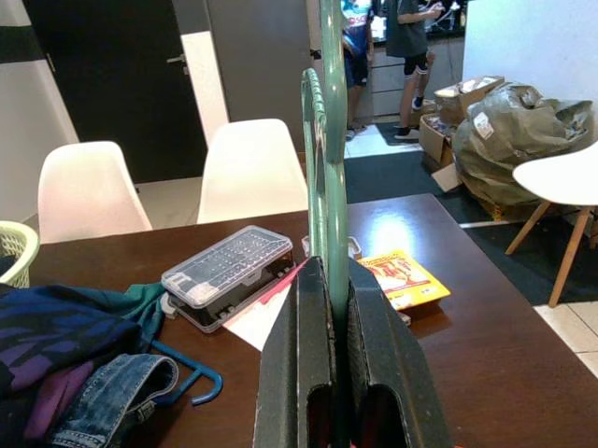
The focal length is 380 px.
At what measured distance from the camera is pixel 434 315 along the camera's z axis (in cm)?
42.5

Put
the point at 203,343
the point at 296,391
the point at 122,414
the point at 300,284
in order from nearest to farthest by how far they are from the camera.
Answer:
the point at 296,391, the point at 300,284, the point at 122,414, the point at 203,343

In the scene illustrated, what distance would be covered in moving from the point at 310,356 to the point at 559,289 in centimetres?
148.8

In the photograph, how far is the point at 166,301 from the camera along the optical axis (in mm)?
499

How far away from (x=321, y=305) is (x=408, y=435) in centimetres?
2.9

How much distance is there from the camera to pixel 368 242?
578 mm

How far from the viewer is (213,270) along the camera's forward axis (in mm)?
477

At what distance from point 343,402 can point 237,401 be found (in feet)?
1.030

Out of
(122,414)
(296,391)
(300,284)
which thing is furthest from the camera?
(122,414)

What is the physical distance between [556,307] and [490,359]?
1.133 m

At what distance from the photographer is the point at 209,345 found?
42.9 centimetres

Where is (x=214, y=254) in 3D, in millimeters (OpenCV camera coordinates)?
(-115, 42, 509)

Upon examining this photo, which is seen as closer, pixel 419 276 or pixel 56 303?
pixel 56 303

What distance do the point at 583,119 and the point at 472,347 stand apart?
1.439 m

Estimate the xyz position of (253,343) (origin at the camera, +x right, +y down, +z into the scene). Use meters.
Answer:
(-0.051, 0.133, 0.418)

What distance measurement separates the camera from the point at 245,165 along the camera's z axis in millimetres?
1132

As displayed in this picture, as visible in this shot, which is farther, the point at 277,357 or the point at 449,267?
the point at 449,267

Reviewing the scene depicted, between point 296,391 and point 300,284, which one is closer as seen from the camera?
point 296,391

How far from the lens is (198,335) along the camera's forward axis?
448 millimetres

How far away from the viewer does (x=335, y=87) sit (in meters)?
0.079

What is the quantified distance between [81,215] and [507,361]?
1015 mm

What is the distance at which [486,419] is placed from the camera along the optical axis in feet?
1.054

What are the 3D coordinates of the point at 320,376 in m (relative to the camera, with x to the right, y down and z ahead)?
(0.004, 0.027, 0.066)
